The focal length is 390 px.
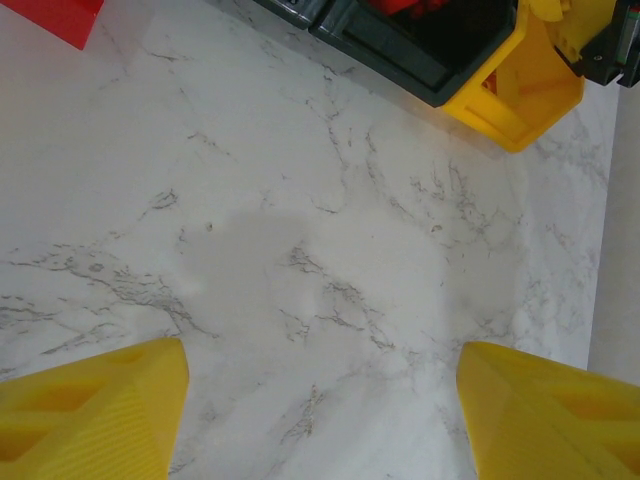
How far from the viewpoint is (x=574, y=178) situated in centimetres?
51.8

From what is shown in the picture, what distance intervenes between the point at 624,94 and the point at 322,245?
0.693m

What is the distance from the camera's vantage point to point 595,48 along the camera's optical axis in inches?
10.91

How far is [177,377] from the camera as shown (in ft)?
0.295

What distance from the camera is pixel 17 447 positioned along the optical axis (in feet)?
0.198

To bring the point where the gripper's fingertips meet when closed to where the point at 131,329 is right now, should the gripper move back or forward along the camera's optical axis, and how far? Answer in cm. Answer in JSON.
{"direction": "forward", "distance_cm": 9.3}

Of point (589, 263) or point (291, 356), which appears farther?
point (589, 263)

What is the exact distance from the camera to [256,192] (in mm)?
227

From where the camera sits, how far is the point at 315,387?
25.9 cm

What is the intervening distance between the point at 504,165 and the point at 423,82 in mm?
187

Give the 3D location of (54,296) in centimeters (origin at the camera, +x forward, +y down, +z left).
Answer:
(16.8, 2.5, 11.5)

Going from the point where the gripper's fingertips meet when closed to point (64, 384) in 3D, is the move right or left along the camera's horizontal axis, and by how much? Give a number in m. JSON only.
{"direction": "left", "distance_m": 0.048}

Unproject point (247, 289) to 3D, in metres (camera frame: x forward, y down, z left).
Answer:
(0.226, 0.029, 0.041)

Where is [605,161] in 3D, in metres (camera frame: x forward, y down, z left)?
(0.593, -0.118, -0.439)

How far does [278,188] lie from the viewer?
0.236 metres

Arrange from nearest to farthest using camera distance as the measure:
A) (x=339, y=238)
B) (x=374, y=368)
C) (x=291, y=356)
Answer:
(x=291, y=356) → (x=339, y=238) → (x=374, y=368)

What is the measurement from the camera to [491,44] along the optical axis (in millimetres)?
253

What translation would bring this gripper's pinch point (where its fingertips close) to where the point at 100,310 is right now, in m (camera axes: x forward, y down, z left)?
(0.084, 0.004, 0.102)

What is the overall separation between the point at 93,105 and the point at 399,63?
17.7 cm

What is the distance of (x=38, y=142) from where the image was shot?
6.41 inches

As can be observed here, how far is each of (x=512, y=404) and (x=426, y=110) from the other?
0.950 ft

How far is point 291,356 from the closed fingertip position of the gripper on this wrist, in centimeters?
15.9

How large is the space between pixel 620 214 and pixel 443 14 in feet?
1.750

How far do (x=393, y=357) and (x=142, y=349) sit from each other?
0.827ft

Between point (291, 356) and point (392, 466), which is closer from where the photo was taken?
point (291, 356)

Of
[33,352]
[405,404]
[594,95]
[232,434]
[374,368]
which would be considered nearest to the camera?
[33,352]

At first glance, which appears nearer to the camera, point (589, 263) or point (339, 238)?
point (339, 238)
